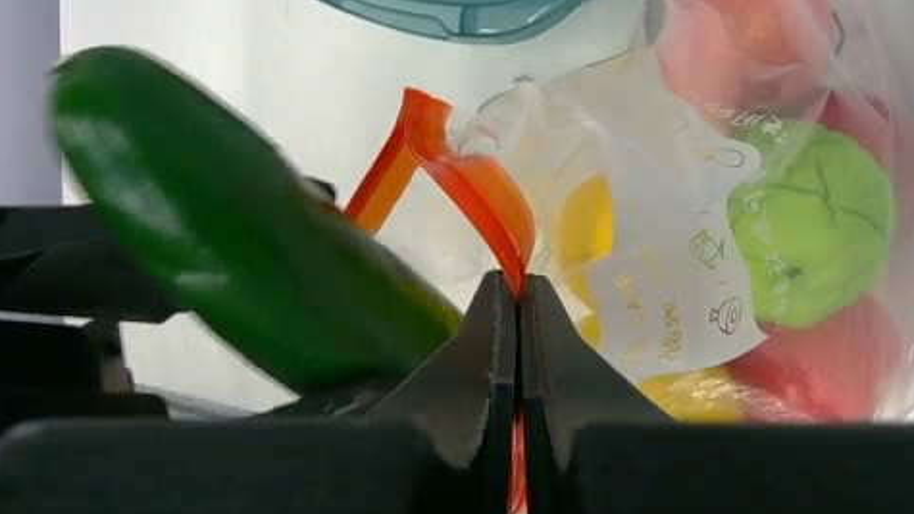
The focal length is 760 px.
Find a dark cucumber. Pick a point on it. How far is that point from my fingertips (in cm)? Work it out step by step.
Where the fingertips would meet: pixel (518, 289), depth ≈ 14.9 cm
Dark cucumber: pixel (247, 245), depth ≈ 15.1 cm
Ahead = object depth − fingertip depth = 15.1 − 14.9 = 0.2 cm
Right of the fingertips ≈ -5.4 cm
Down from the fingertips ≈ -0.9 cm
Distance = √(ahead² + right² + down²) = √(0.2² + (-5.4)² + (-0.9)²) = 5.5 cm
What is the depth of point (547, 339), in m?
0.105
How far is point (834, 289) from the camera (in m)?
0.270
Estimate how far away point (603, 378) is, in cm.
9.2
